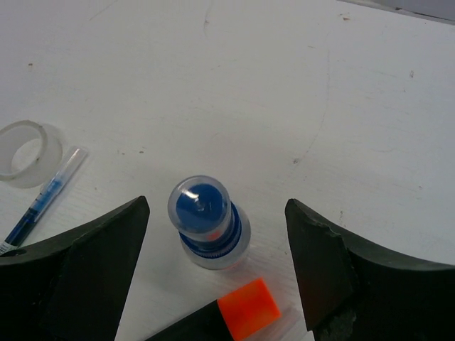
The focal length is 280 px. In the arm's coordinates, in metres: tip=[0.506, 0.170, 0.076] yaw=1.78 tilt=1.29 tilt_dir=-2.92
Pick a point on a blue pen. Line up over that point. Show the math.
Blue pen: at (45, 197)
Going straight down, the gripper lands at: (223, 228)
Error right in the image: about -0.135 m
Error up in the image: about 0.022 m
Image right, in the arm's axes = (cos(yaw), sin(yaw)) = (cos(1.78), sin(1.78)) = (-0.208, 0.978)
Image up, in the arm's axes = (-sin(yaw), cos(yaw)) = (-0.978, -0.208)
Move = error right * image right + error up * image up = -0.135 * (-0.208, 0.978) + 0.022 * (-0.978, -0.208) = (0.007, -0.137) m
Target = tip + move = (0.506, 0.170) + (0.007, -0.137) = (0.513, 0.033) m
Distance to move = sqrt(0.007^2 + (-0.137)^2) = 0.137 m
Lined up before the move (within 0.02 m)? 0.137 >= 0.02, so no
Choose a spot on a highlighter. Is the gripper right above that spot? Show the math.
Highlighter: at (245, 307)
Going straight down, the gripper lands at: (223, 228)
Error right in the image: about 0.015 m
Error up in the image: about -0.051 m
Image right, in the arm's axes = (cos(yaw), sin(yaw)) = (cos(1.78), sin(1.78)) = (-0.208, 0.978)
Image up, in the arm's axes = (-sin(yaw), cos(yaw)) = (-0.978, -0.208)
Move = error right * image right + error up * image up = 0.015 * (-0.208, 0.978) + (-0.051) * (-0.978, -0.208) = (0.047, 0.025) m
Target = tip + move = (0.506, 0.170) + (0.047, 0.025) = (0.553, 0.195) m
Distance to move = sqrt(0.047^2 + 0.025^2) = 0.053 m
Lined up (within 0.02 m)? 0.053 >= 0.02, so no
